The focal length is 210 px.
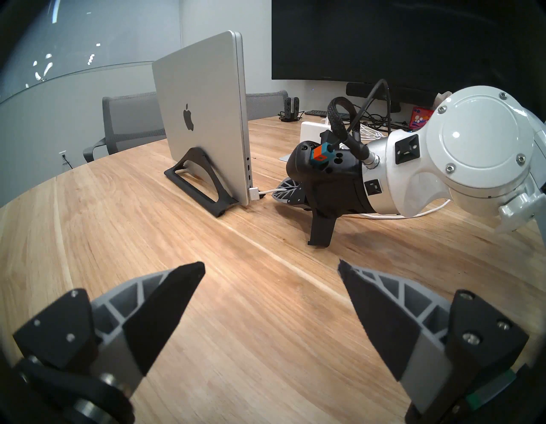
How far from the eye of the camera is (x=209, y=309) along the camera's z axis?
18.4cm

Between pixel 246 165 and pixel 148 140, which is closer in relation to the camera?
pixel 246 165

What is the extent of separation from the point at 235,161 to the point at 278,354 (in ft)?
0.757

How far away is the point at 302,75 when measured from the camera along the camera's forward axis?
120.8cm

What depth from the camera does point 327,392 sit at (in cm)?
12.8

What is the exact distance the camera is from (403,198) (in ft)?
0.528

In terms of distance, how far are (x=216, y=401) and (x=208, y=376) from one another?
0.064 ft

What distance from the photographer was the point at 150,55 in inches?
72.45

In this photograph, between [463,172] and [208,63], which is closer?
[463,172]

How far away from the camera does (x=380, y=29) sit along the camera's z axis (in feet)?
2.751

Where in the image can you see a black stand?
(201, 183)

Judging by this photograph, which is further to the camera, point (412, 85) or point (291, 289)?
point (412, 85)

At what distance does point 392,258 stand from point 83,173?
70.8 centimetres

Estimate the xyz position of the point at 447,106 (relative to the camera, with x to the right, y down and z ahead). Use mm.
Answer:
(122, -72, 120)

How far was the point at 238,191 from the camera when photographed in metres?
0.315

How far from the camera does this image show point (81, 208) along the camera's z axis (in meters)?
0.330

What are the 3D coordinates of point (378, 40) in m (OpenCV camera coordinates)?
(0.531, -0.845, 0.872)

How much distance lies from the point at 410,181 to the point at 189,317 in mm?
219

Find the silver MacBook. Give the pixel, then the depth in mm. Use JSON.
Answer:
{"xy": [201, 118], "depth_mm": 311}
